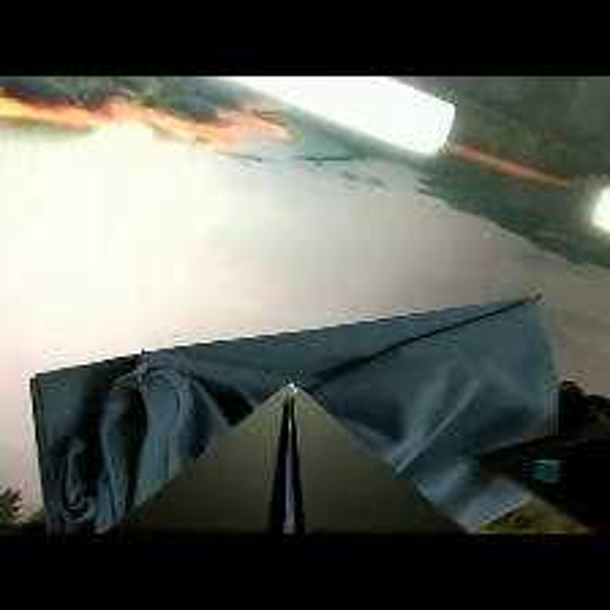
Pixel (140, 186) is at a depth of thirty-four centimetres.
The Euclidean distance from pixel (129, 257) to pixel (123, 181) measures four centimetres.
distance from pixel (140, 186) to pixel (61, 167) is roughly four centimetres
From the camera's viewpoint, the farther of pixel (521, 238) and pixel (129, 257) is pixel (521, 238).
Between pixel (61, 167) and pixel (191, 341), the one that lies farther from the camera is pixel (191, 341).
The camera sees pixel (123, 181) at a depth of thirty-four centimetres.
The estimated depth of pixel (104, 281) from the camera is thirty-five centimetres.
